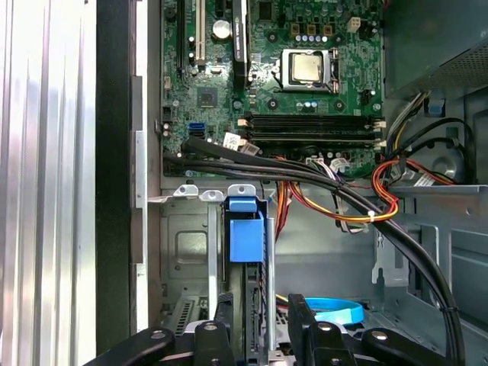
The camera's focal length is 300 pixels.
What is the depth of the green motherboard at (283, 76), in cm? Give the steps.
True size ≈ 24.8 cm
Opposite edges: (161, 76), (381, 76)
Size in pixels = 381 − 161 = 220 px
Depth = focal length × true size / size in pixels = 300 × 24.8 / 220 = 33.8 cm
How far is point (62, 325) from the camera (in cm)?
32.9
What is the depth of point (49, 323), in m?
0.33
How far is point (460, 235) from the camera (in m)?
0.23
